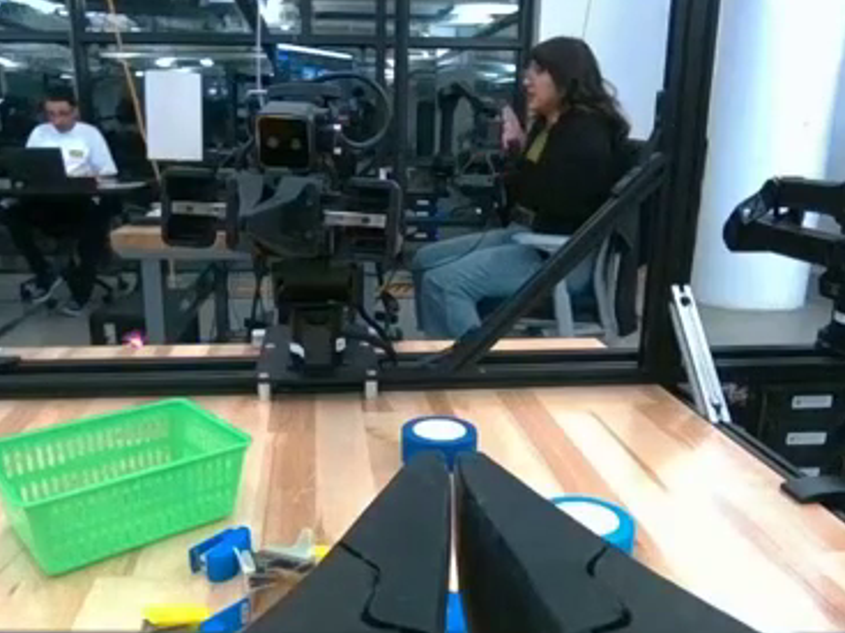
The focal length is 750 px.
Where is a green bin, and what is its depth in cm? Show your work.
Location: (120, 491)
Endpoints: (7, 511), (244, 452)
Span in pixels = sqrt((244 - 7)^2 + (511 - 452)^2) = 244 px
Real span: about 14.3 cm
Distance = focal length * real span / span in pixels = 750 * 14.3 / 244 = 44.0 cm
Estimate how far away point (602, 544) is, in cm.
7.5
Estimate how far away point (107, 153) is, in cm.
378.8
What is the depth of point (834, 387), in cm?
80.4
